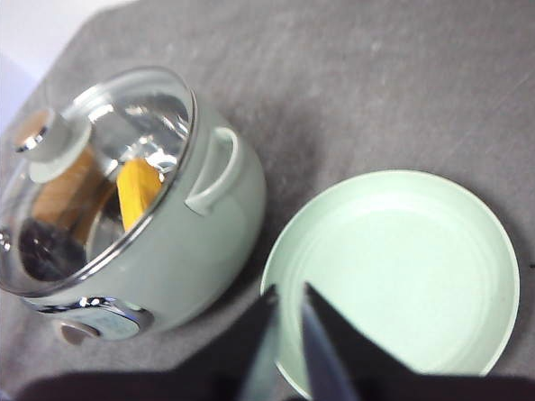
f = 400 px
Operator: how far left or right do the fingers have to go to be in line with the plate @ (408, 254)
Answer in centimeters.
Robot: right: 9.7 cm
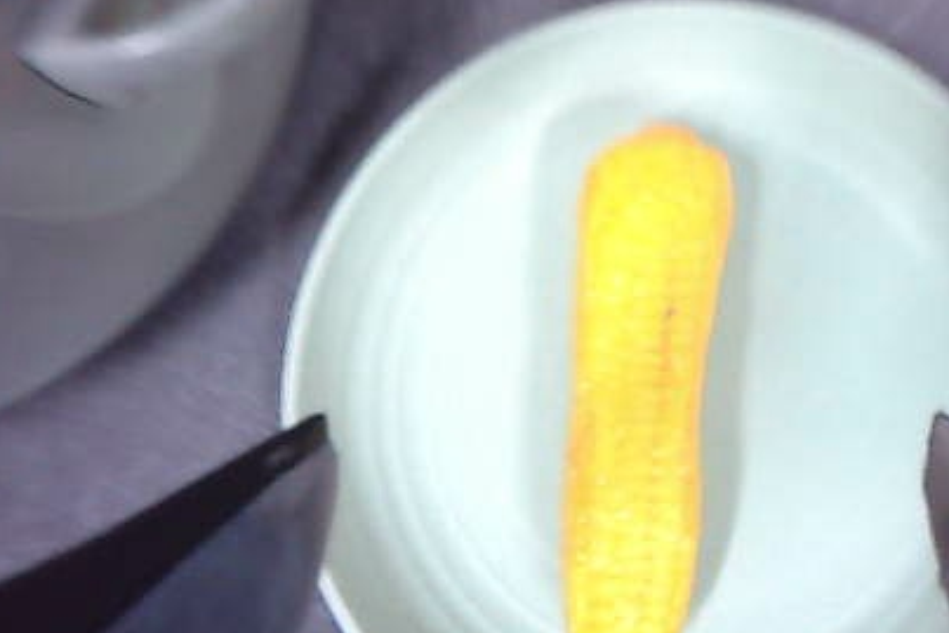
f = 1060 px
Operator: how far left or right do the fingers have to go to be in line with the corn @ (653, 222)
Answer in centimeters.
Robot: right: 0.5 cm
